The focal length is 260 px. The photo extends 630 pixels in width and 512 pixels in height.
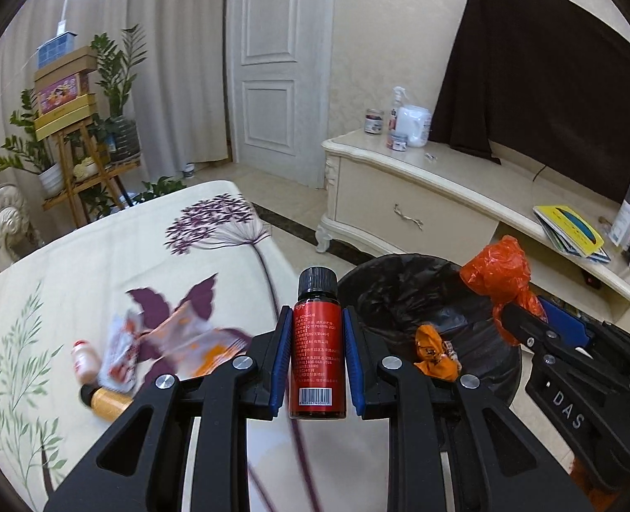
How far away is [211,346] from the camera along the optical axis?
155 mm

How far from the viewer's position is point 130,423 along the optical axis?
0.151ft

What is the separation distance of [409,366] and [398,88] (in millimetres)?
1139

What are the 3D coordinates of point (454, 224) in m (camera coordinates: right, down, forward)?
(0.444, -0.100, 0.732)

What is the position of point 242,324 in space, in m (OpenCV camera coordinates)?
(-0.055, 0.052, 0.187)

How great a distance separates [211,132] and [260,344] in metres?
2.15

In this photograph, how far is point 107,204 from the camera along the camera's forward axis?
0.95 metres

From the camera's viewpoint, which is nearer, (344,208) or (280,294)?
(280,294)

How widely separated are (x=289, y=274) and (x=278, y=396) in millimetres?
161

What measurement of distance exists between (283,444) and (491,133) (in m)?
1.20

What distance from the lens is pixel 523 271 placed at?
126 millimetres

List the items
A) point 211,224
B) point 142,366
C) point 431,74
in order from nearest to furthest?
point 142,366 < point 211,224 < point 431,74

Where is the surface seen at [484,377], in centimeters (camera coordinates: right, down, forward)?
(21.7, 15.7, 24.9)

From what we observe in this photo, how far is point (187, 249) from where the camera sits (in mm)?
249

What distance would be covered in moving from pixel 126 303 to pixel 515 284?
31.5cm

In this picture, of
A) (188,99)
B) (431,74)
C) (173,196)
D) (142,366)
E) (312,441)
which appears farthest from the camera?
(188,99)

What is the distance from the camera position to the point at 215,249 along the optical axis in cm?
24.9

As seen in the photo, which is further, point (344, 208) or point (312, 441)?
point (344, 208)

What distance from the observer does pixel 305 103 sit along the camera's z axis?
4.601ft

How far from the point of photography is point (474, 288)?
14.6cm

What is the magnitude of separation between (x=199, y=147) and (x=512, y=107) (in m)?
2.11

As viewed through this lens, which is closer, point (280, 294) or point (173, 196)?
point (280, 294)

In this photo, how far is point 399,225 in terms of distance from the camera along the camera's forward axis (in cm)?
89.2
